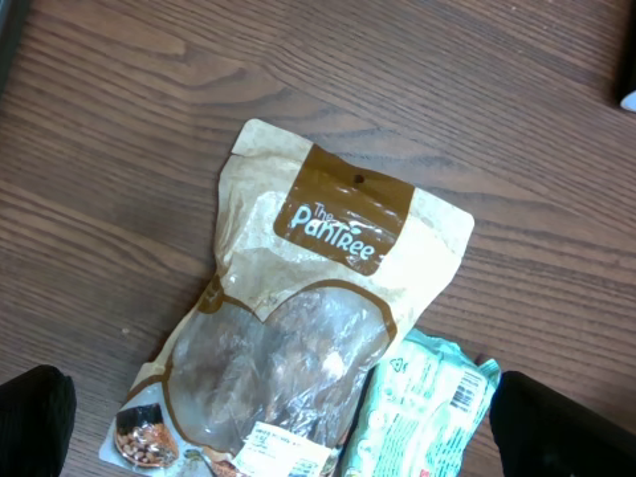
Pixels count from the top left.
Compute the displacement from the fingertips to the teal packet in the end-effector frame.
9.7 centimetres to the right, 13.3 centimetres down, 13.0 centimetres forward
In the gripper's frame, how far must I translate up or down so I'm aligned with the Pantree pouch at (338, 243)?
4.0 centimetres down
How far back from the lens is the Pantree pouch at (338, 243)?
about 25.1 centimetres
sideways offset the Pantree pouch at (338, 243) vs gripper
3.6 centimetres to the right
